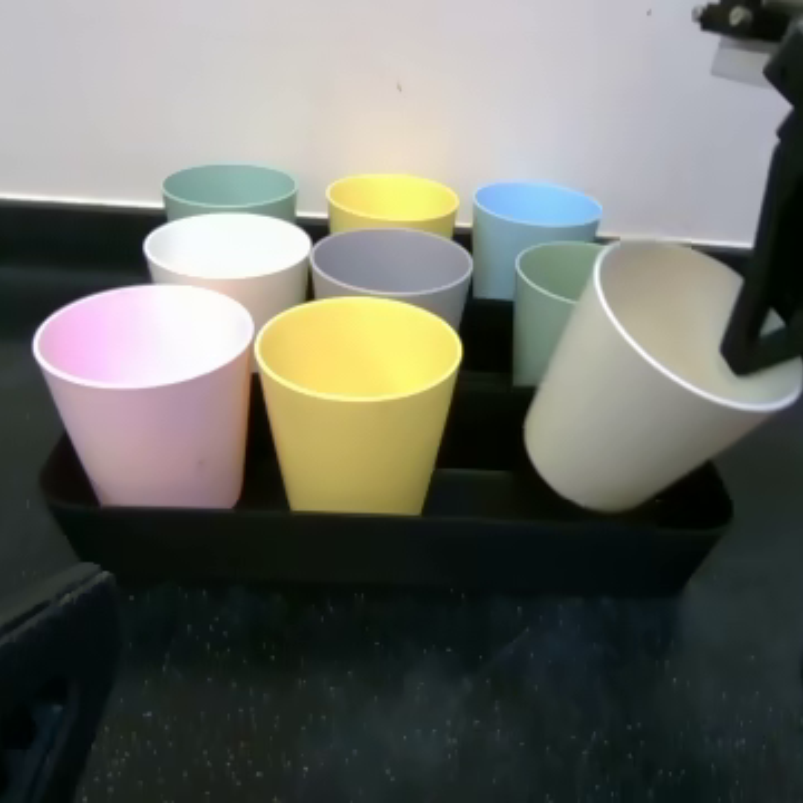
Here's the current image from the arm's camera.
Input: Which way, right or left in the camera's view, would the yellow cup at (360, 355) move if kicked on the side turned away from the pink cup at (141, 349)?
Output: Left
Input: If a laser pointer's dot moved from the pink cup at (141, 349) to the white cup at (643, 409) on a screen displaying this picture, would it travel right or left?
Output: Right
Input: If the yellow cup at (360, 355) and the white cup at (643, 409) were swept rightward together in the camera's view, which of the white cup at (643, 409) or the yellow cup at (360, 355) would be at the back, liable to be bumped from behind?
Output: The yellow cup
